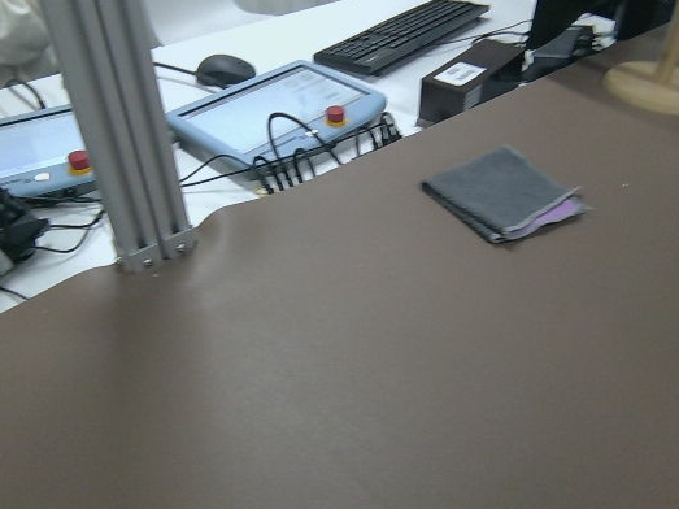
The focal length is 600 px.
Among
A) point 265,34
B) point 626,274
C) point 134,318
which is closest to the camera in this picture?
point 134,318

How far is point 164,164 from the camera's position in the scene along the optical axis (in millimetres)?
500

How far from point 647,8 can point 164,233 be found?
2.950 ft

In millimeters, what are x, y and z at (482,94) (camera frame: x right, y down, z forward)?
(224, -252, 942)

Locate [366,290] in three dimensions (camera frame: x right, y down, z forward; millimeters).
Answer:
(24, 31, 524)

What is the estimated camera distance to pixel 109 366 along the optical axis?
45.8cm

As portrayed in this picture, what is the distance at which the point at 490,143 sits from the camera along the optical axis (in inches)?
28.14

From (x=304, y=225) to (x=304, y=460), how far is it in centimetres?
25.3

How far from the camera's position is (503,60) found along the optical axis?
99.8 centimetres

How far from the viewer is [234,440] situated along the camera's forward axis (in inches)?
16.18

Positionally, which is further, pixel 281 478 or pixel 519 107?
pixel 519 107

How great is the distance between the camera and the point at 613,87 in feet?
2.701

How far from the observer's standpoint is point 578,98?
81.2 cm

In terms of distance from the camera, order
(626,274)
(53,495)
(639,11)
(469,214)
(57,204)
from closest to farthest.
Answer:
1. (53,495)
2. (626,274)
3. (469,214)
4. (57,204)
5. (639,11)

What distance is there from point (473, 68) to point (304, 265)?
1.915ft

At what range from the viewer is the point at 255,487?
0.385 m

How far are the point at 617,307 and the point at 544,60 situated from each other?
58.8cm

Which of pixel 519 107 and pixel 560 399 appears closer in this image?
pixel 560 399

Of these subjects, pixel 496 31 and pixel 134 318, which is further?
pixel 496 31

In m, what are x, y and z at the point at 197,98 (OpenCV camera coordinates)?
(-0.236, -0.262, 1.012)

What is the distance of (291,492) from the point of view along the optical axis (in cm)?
38.3

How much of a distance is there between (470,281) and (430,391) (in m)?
0.129

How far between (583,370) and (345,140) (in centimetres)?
53.0
